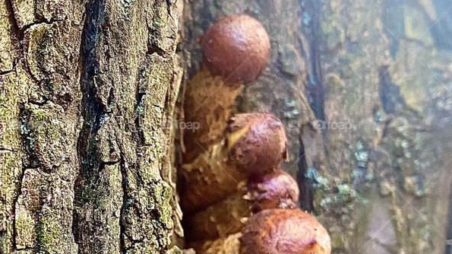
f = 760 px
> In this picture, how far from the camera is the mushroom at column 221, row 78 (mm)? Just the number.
207
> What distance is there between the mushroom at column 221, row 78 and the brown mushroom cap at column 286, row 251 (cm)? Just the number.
5.2
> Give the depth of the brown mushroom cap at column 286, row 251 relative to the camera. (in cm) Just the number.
18.8
